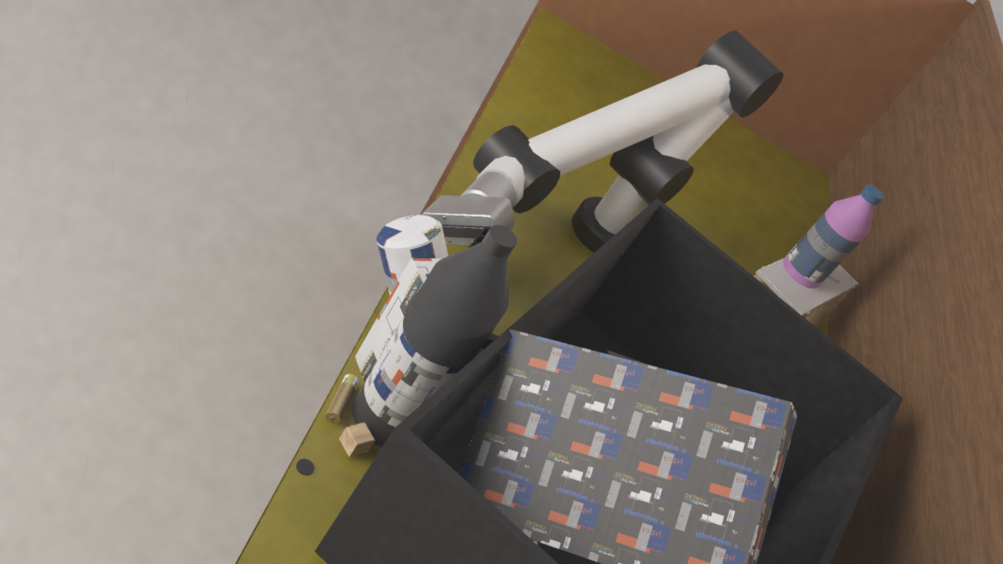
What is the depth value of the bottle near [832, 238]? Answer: 160.6 cm
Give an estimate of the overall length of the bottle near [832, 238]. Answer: 18.6 cm
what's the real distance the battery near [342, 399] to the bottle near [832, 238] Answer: 80.3 cm
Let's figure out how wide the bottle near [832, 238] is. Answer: 6.7 cm
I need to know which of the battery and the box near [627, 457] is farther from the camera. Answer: The battery
